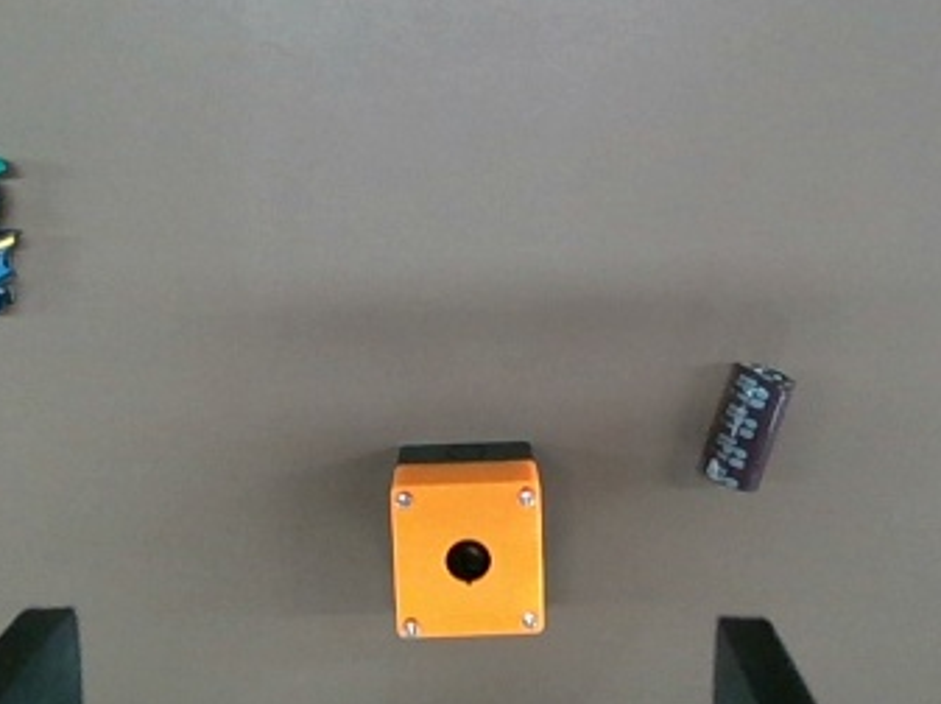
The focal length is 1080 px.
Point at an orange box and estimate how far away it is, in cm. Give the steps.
Pixel: (467, 504)
Endpoints: (464, 446), (469, 636)
Size in the image = sqrt((469 - 464)**2 + (636 - 446)**2) = 190 px
Real size ~ 9.3 cm
Depth = focal length * real size / size in the image = 1080 * 9.3 / 190 = 52.9 cm
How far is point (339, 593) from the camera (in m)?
0.59
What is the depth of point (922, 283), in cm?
56.6
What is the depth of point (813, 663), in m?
0.60
